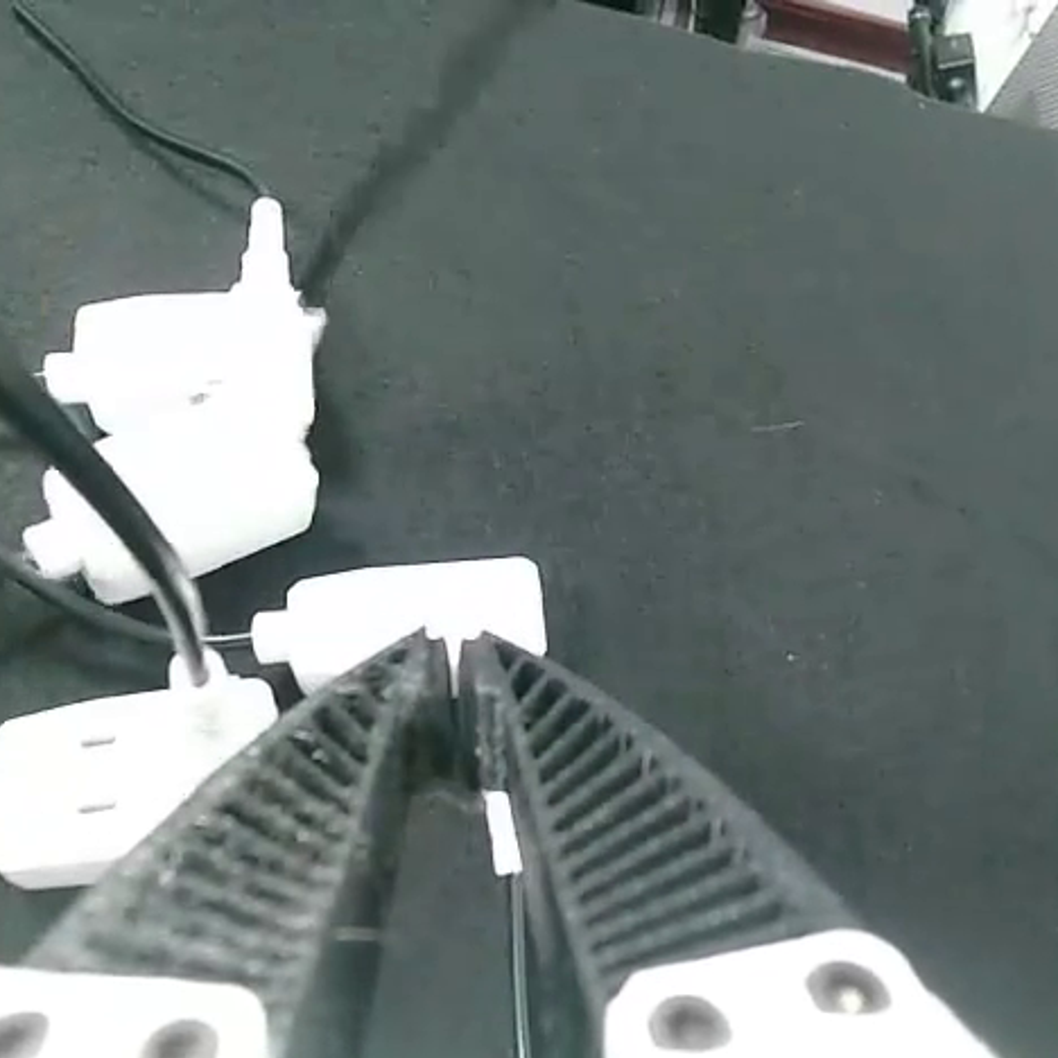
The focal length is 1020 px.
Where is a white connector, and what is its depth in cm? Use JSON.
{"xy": [337, 620], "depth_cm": 19.5}
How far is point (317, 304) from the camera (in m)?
0.27
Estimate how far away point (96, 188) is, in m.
0.28
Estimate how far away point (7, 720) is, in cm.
19.9
